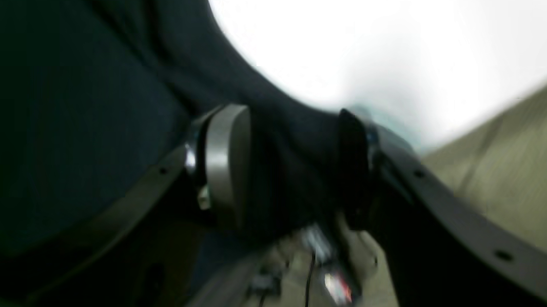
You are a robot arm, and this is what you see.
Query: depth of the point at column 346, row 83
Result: 0.131m
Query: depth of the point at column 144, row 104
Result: 0.153m
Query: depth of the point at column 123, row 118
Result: 0.159m
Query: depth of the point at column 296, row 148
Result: 0.130m
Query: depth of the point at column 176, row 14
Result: 0.136m
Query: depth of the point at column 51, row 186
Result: 0.183m
